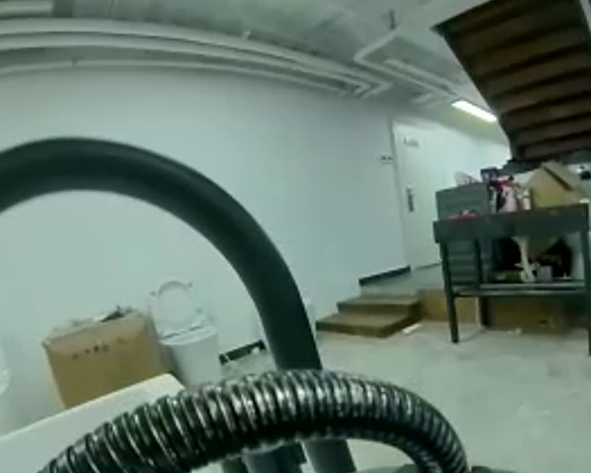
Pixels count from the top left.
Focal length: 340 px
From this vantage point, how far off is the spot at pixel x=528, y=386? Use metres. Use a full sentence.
By my estimate, the spot at pixel x=528, y=386 is 1.18 m from the camera.
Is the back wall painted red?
No, the back wall is white.
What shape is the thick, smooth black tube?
It is curved like an arch.
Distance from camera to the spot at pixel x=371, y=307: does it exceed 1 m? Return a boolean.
True
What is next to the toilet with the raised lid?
A cardboard box.
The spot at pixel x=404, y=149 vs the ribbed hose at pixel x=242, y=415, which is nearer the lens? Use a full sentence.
Depth-wise, of the spot at pixel x=404, y=149 and the ribbed hose at pixel x=242, y=415, the nearer is the ribbed hose at pixel x=242, y=415.
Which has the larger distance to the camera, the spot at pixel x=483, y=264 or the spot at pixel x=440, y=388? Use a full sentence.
Measured from the camera, the farther of the spot at pixel x=483, y=264 and the spot at pixel x=440, y=388 is the spot at pixel x=483, y=264.
